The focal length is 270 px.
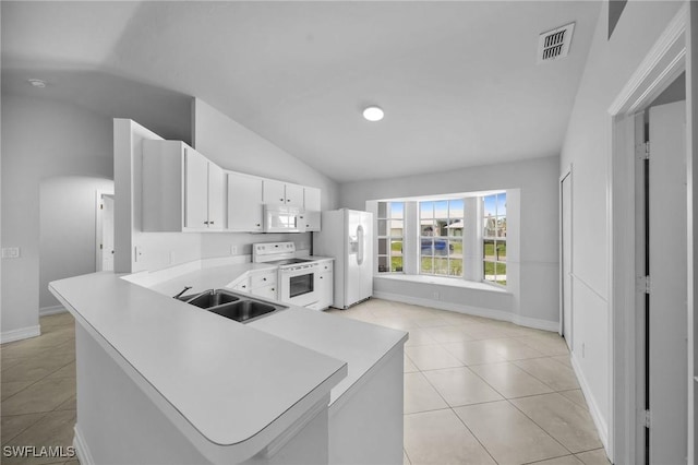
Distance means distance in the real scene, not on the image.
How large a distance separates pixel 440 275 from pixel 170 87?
5061mm

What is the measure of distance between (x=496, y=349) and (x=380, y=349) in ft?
8.75

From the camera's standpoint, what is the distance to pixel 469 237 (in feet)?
15.6

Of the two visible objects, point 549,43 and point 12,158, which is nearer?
point 549,43

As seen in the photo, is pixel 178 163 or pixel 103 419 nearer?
pixel 103 419

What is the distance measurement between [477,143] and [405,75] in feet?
5.17

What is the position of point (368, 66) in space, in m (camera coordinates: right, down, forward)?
(0.19, -1.61, 2.58)

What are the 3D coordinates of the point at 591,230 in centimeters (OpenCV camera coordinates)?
(184, -1, 202)

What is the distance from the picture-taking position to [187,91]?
3.11 meters

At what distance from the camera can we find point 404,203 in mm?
5469

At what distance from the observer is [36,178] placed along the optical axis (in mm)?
3422

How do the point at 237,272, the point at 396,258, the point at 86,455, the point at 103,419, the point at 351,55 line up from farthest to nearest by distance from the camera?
the point at 396,258
the point at 237,272
the point at 351,55
the point at 86,455
the point at 103,419

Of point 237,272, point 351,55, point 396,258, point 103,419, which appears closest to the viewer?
point 103,419

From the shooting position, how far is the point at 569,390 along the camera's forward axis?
2289mm

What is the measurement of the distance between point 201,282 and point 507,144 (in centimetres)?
398

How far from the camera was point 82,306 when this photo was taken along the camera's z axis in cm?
112

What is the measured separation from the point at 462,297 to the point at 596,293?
103 inches

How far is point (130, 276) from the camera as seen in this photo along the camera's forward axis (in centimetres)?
196

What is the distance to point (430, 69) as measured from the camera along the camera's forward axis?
2.51 m

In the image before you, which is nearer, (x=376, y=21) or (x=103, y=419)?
(x=103, y=419)

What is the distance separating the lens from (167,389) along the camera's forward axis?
20.5 inches

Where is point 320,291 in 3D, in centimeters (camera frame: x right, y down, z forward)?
(-49, 100, 446)

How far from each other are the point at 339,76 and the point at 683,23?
7.88ft
